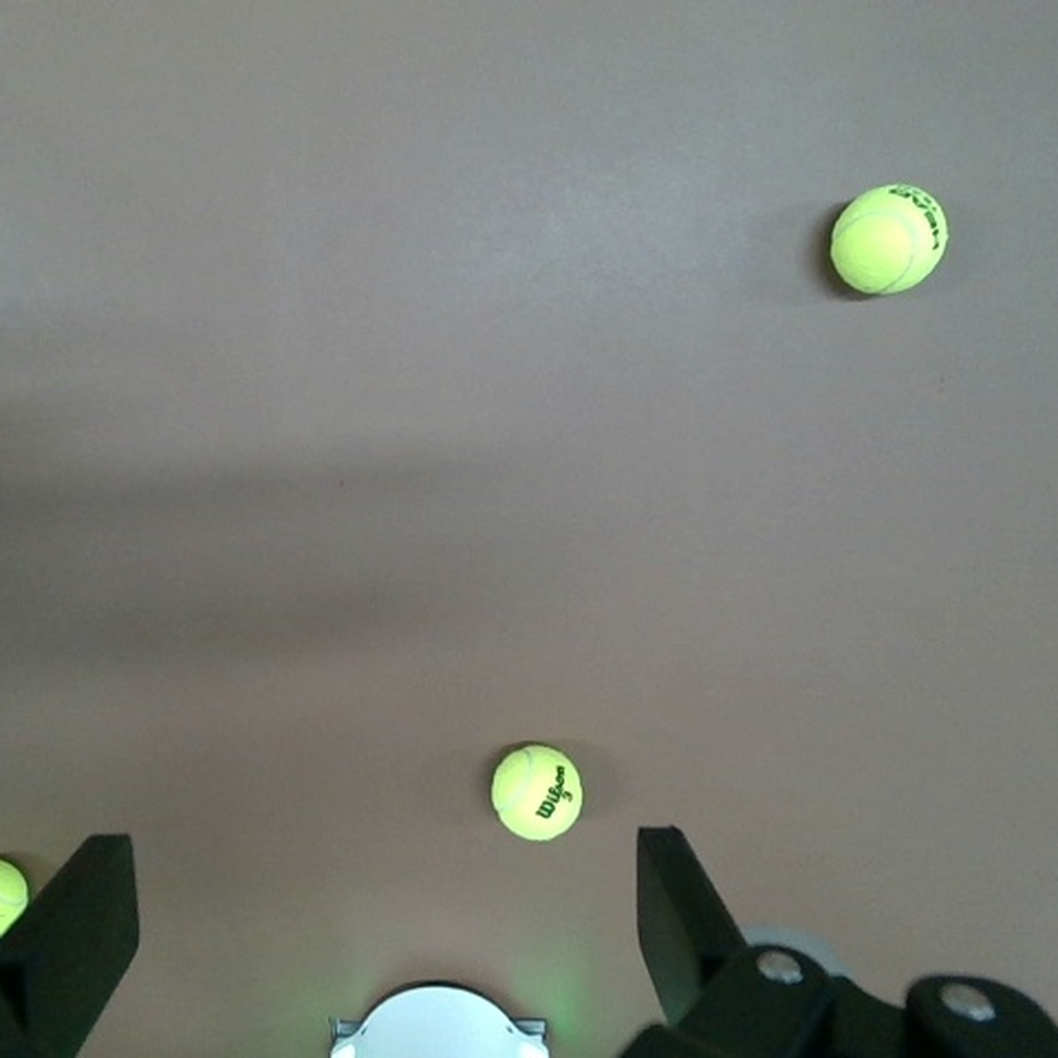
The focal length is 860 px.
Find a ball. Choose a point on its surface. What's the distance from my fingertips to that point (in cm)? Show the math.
Where the fingertips would meet: pixel (387, 843), depth: about 16.4 cm
Ball: pixel (891, 232), depth: about 52.2 cm
Ahead = object depth - fingertip depth = 52.2 - 16.4 = 35.8 cm
Right of the fingertips: about 28.7 cm
Down from the fingertips: about -24.5 cm
Total distance = sqrt(ahead^2 + right^2 + down^2) = sqrt(35.8^2 + 28.7^2 + (-24.5)^2) = 52.0 cm
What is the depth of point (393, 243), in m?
0.589
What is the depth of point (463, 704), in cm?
66.7
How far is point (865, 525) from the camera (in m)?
0.620
